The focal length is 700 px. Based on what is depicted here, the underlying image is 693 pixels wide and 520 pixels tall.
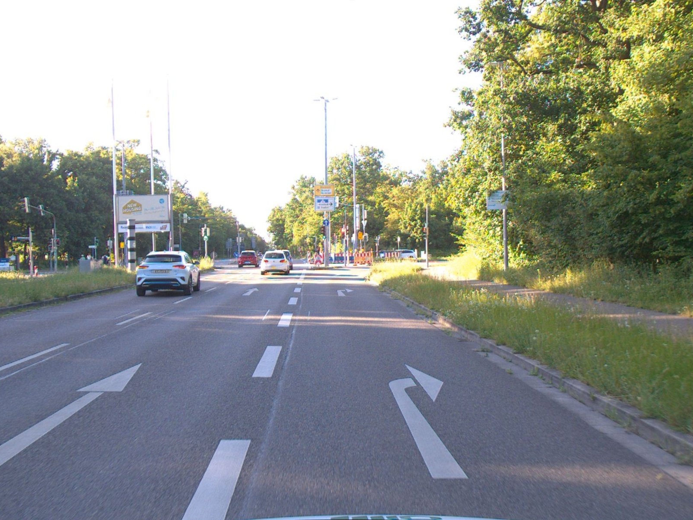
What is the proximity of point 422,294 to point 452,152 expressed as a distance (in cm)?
1460

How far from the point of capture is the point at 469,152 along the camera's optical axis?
3399cm

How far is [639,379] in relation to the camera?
6.76 metres

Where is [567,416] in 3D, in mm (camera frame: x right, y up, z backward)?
(2143, -1446, -6789)

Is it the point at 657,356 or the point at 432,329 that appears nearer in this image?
the point at 657,356

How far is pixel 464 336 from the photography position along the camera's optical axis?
526 inches

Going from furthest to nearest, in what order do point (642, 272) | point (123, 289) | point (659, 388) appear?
point (123, 289) > point (642, 272) > point (659, 388)

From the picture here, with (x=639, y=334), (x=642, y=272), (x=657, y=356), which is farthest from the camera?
(x=642, y=272)

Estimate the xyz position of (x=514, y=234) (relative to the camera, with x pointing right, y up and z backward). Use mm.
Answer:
(7249, 1033, -30074)

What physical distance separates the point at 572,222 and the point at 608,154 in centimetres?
456

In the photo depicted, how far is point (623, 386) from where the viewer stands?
708 cm

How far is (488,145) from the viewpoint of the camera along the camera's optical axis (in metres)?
28.9

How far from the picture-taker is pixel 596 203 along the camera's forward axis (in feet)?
64.1

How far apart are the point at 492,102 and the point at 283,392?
23.1 meters

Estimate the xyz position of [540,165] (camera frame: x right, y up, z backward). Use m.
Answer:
(7.66, 3.54, -27.51)

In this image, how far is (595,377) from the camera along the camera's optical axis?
24.7 feet

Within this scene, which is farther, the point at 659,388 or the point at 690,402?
the point at 659,388

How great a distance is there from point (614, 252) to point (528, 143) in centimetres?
1222

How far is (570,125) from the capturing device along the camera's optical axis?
2694cm

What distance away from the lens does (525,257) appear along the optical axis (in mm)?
32417

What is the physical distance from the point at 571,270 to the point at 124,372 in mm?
17832

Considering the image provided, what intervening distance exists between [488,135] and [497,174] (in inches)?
75.2

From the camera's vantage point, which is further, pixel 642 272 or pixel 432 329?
pixel 642 272
